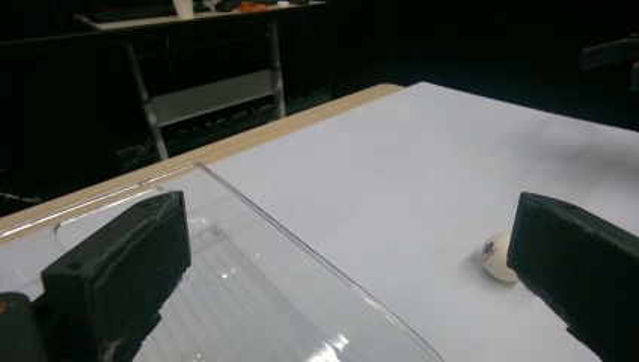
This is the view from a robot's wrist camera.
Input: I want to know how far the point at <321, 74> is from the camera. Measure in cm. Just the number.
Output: 257.3
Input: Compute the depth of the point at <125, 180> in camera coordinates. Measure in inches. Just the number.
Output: 18.8
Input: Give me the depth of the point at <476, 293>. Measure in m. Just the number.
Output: 0.269
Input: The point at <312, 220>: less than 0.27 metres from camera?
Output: no
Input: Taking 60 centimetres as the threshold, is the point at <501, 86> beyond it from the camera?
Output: yes
